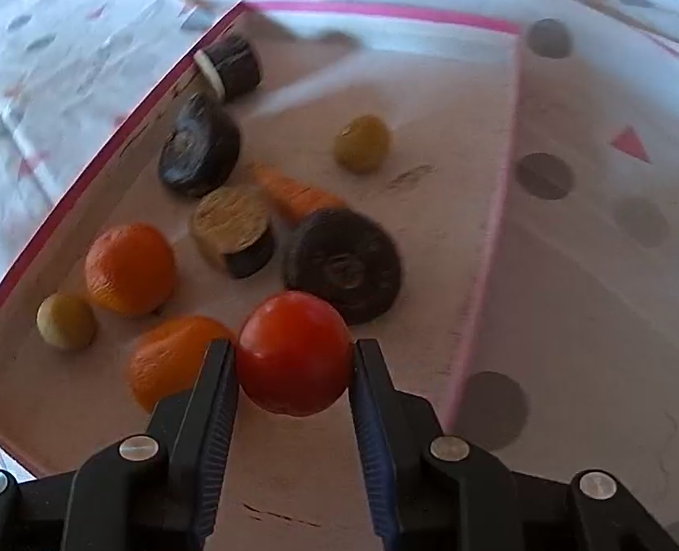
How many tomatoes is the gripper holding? The gripper is holding one tomato.
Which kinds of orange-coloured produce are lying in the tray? Mandarin-like citrus fruits and a carrot.
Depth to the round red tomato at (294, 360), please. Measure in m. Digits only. 0.109
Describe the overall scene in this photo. A black two-fingered gripper holds a round red item above a shallow tray with a pink rim. Various pieces of produce, some orange, some dark and some yellowish, are scattered in the tray. The tray rests on a pale cloth printed with grey dots and pink triangles.
